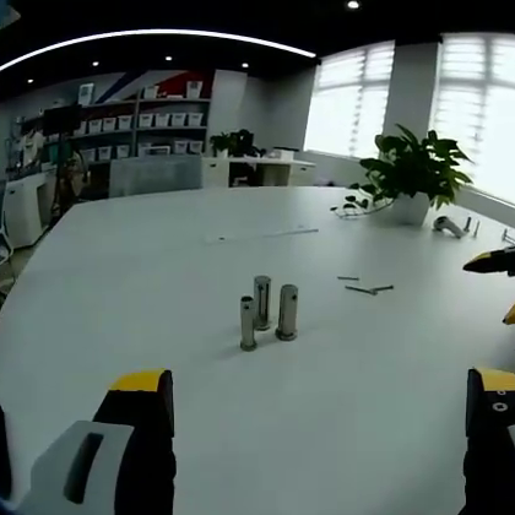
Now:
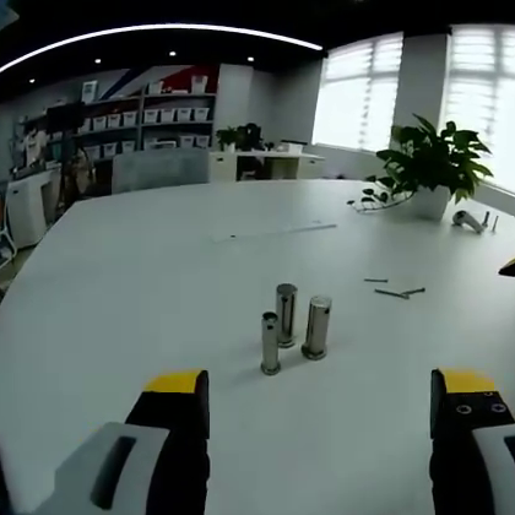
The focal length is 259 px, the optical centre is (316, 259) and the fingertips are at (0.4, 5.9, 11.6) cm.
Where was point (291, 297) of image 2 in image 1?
[266, 286]
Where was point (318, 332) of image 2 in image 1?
[287, 317]
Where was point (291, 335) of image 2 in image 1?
[267, 320]
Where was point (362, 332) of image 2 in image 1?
[330, 321]
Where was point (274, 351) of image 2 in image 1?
[250, 330]
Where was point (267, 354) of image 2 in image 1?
[245, 333]
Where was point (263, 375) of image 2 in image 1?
[241, 351]
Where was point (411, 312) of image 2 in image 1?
[379, 306]
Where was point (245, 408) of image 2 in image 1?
[224, 377]
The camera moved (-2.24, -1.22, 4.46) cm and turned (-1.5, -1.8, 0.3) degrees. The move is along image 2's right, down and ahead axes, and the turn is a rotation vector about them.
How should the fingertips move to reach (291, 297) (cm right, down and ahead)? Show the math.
Same point in image 1: (266, 286)
Lens distortion: small
Corrected for the turn = (266, 286) rotated by (1.5, 1.8, -0.3) degrees = (275, 279)
Disparity in y = 279 - 297 = -18 px
Pixels from centre = 279 - 259 = 20 px
Depth = (focal length × move down - pixels from centre × move ahead) / disparity = (259 × (-1.22) - 20 × 4.46) / (-18) = (-315.98 - 89.2) / (-18) = -405.18 / (-18) = 22.5 cm
Right of the camera = (x - centre x) × depth / focal length = (291 - 316) × 22.5 / 259 = -2.2 cm
Down from the camera = (y - centre y) × depth / focal length = (297 - 259) × 22.5 / 259 = 3.3 cm
Offset = (right, down, depth) - fingertips = (-2.2, 3.3, 22.5) - (0.4, 5.9, 11.6) = (-2.6, -2.6, 10.9) cm
Would the fingertips close on that exact spot? no
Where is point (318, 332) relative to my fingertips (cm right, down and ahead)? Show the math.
Same point in image 1: (287, 317)
Lens distortion: small
Corrected for the turn = (287, 317) rotated by (1.5, 1.8, -0.3) degrees = (296, 310)
Disparity in x = 296 - 318 = -22 px
Pixels from centre = 296 - 316 = -20 px
Depth = (focal length × move right - pixels from centre × move ahead) / disparity = (259 × (-2.24) - (-20) × 4.46) / (-22) = (-580.16 - (-89.2)) / (-22) = -490.96 / (-22) = 22.3 cm
Right of the camera ≈ 0.1 cm
Down from the camera ≈ 6.5 cm
Offset = (right, down, depth) - fingertips = (0.1, 6.5, 22.3) - (0.4, 5.9, 11.6) = (-0.3, 0.6, 10.7) cm
Would the fingertips close on that exact spot? no
